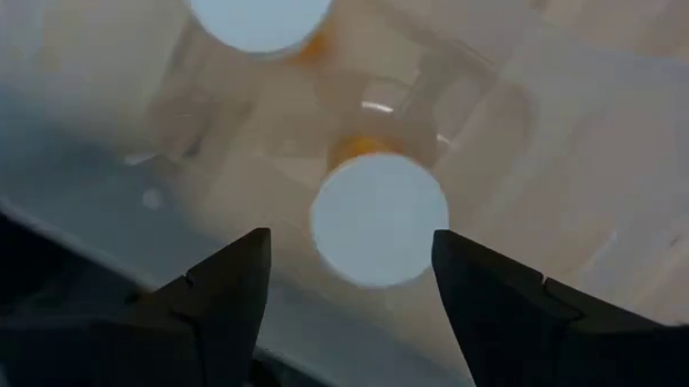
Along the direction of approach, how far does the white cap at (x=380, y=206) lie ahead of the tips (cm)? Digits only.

0.6

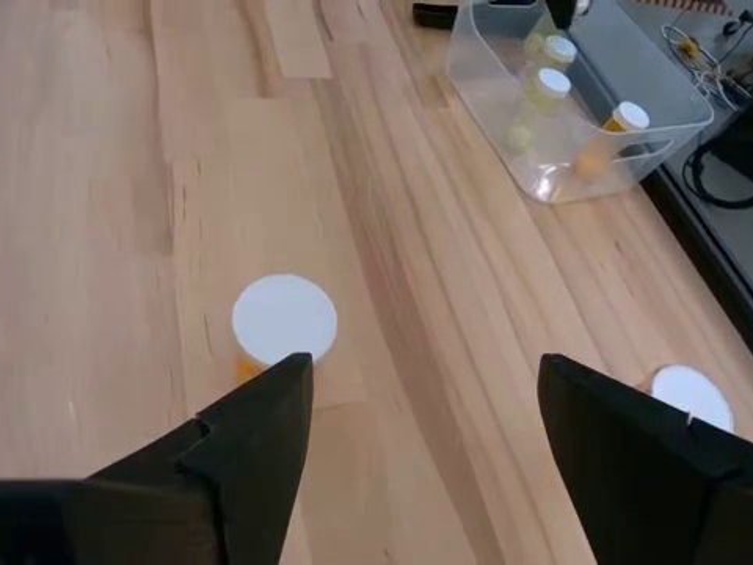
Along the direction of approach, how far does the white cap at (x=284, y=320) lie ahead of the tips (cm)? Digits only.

10.3

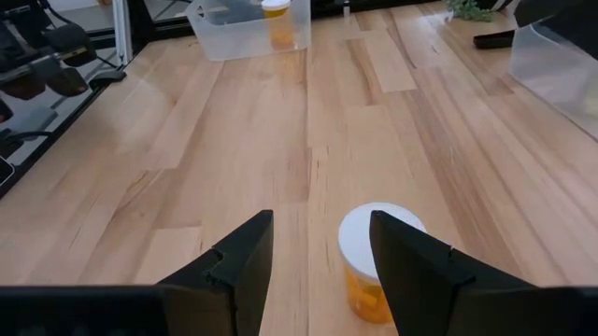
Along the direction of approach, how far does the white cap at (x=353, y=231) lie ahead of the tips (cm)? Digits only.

4.3

